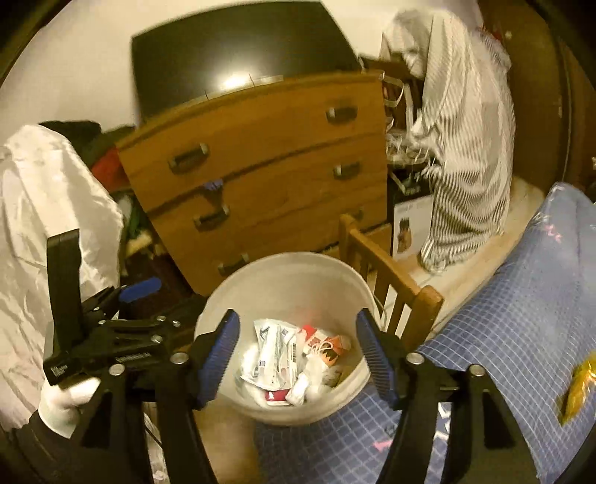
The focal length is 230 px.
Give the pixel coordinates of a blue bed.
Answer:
(522, 298)

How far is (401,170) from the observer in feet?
2.57

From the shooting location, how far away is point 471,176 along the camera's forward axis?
0.79m

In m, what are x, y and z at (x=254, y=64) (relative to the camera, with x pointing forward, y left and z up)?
(0.542, 0.141, 0.618)

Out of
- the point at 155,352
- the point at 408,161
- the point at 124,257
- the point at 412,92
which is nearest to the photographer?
the point at 155,352

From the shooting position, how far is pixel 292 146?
1.796 ft

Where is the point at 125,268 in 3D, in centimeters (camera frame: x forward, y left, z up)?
(52.6, 50.0, -4.0)

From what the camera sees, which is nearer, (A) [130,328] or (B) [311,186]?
(A) [130,328]

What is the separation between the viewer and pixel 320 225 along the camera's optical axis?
73.8cm

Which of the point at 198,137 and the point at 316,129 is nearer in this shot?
the point at 198,137

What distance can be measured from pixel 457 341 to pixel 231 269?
2.045 ft

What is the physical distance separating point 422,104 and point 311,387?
3.983 feet

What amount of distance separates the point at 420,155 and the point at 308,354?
2.742ft

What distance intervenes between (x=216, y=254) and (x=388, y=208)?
0.64m

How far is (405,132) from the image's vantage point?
86.2 cm

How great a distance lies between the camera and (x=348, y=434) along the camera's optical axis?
17.7 cm

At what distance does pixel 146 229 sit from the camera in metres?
0.56

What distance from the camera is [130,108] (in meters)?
0.57
